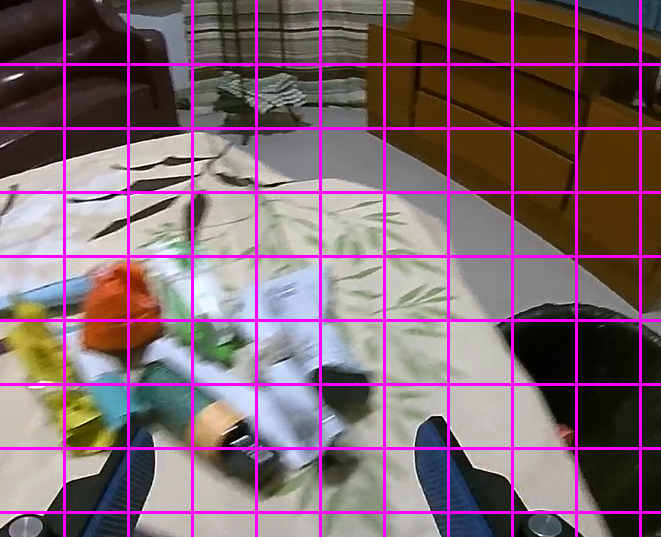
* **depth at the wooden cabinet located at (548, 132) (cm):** 123
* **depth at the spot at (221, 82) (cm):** 200
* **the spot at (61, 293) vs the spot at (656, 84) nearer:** spot at (61, 293)
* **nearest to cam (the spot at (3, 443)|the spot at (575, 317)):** spot at (3, 443)
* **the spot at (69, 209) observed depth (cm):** 38
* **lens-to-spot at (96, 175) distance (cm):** 43
